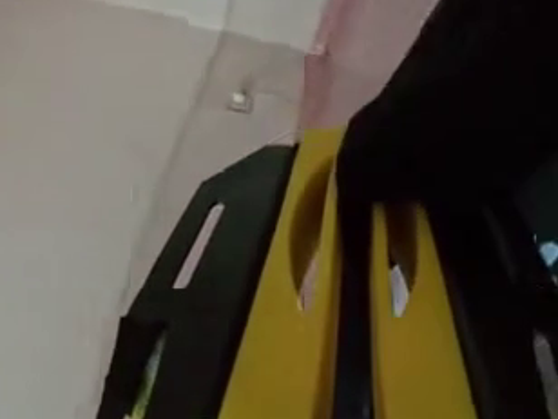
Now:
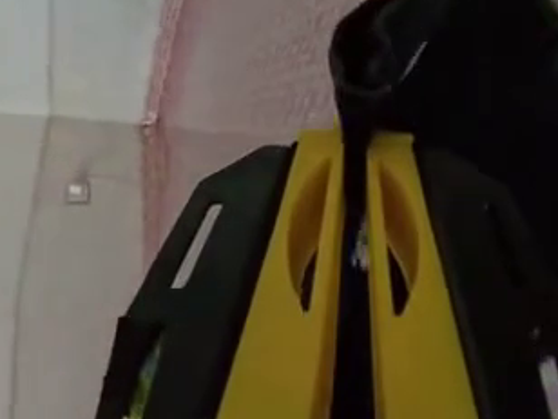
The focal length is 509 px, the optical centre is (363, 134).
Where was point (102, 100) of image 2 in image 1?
[276, 25]
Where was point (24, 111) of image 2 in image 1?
[200, 23]
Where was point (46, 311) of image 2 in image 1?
[187, 199]
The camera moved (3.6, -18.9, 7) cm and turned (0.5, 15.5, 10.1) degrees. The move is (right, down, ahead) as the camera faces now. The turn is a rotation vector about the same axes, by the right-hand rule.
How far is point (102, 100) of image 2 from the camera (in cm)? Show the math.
In image 1: (276, 25)
Lens distortion: too large to triangulate
Depth by eye ≈ 188.6 cm
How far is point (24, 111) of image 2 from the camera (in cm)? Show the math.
In image 1: (200, 23)
Lens distortion: too large to triangulate
Depth by eye ≈ 182.2 cm
